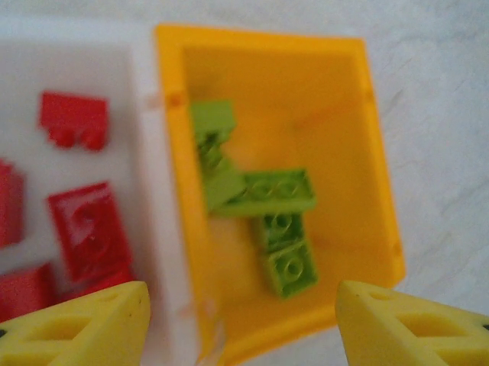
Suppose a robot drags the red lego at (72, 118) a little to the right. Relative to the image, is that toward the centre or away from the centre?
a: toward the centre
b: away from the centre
a
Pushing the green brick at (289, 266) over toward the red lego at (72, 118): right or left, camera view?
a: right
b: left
b
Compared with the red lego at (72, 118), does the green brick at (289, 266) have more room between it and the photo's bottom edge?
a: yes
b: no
b
